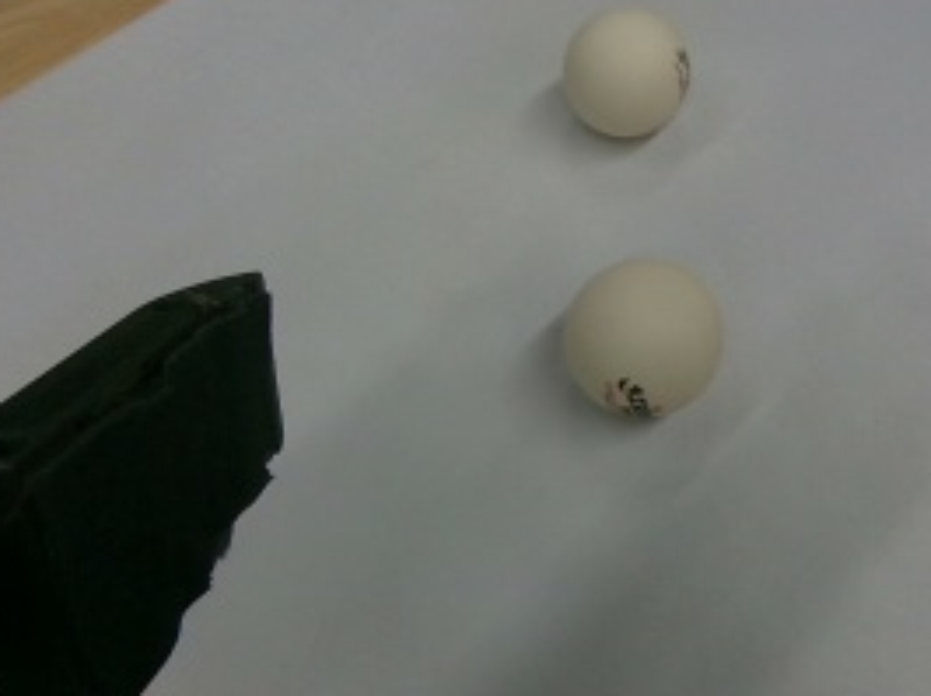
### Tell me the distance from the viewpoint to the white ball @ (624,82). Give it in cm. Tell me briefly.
Approximately 22.7 cm.

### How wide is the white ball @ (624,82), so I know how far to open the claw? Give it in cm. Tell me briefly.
It measures about 3.7 cm.

